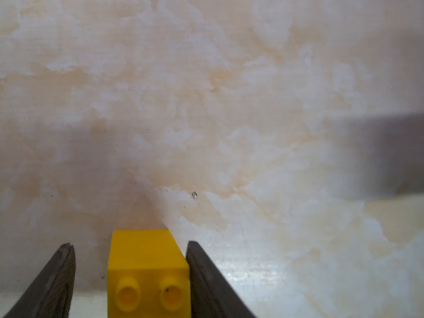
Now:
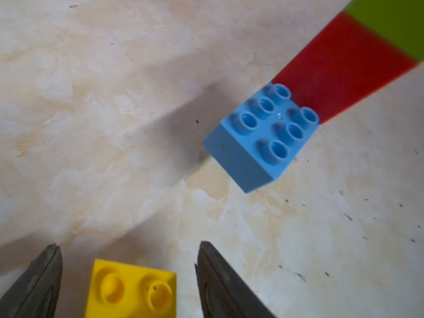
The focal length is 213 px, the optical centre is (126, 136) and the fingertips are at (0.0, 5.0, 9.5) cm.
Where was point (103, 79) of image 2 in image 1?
[333, 31]
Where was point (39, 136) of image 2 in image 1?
[235, 78]
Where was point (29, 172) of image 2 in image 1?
[214, 112]
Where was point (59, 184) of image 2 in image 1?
[237, 138]
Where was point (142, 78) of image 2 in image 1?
[387, 49]
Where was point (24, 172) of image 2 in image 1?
[210, 110]
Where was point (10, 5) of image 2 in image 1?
out of view
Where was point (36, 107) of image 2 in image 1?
[242, 40]
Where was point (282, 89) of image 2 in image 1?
out of view
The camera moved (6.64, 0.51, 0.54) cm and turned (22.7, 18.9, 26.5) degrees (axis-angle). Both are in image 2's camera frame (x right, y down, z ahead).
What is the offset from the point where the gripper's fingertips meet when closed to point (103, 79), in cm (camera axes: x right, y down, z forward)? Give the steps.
Match in image 1: (333, 31)
Lens distortion: small
Without the rotation = (333, 31) rotated by (-22.7, -18.9, -26.5) degrees = (181, 87)
Shift in x = 181 - 103 = 78 px
Pixels from centre = 181 - 126 = 55 px
Depth = (focal length * move right - pixels from centre * move ahead) / shift = (213 * 6.64 - 55 * 0.54) / 78 = (1414.32 - 29.7) / 78 = 1384.62 / 78 = 17.8 cm
Right of the camera: about -1.9 cm
Down from the camera: about -4.4 cm
From the fingertips = (right, down, depth) - fingertips = (-1.9, -4.4, 17.8) - (0.0, 5.0, 9.5) = (-1.9, -9.4, 8.3) cm
Between the fingers? no
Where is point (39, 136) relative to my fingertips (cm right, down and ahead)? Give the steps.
Match in image 1: (235, 78)
Lens distortion: small
Without the rotation = (235, 78) rotated by (-22.7, -18.9, -26.5) degrees = (141, 141)
Shift in x = 141 - 39 = 102 px
Pixels from centre = 141 - 126 = 15 px
Depth = (focal length * move right - pixels from centre * move ahead) / shift = (213 * 6.64 - 15 * 0.54) / 102 = (1414.32 - 8.1) / 102 = 1406.22 / 102 = 13.8 cm
Right of the camera = (x - centre x) * depth / focal length = (39 - 126) * 13.8 / 213 = -5.6 cm
Down from the camera = (y - centre y) * depth / focal length = (136 - 136) * 13.8 / 213 = 0.0 cm
From the fingertips = (right, down, depth) - fingertips = (-5.6, 0.0, 13.8) - (0.0, 5.0, 9.5) = (-5.6, -5.0, 4.3) cm
Between the fingers? no
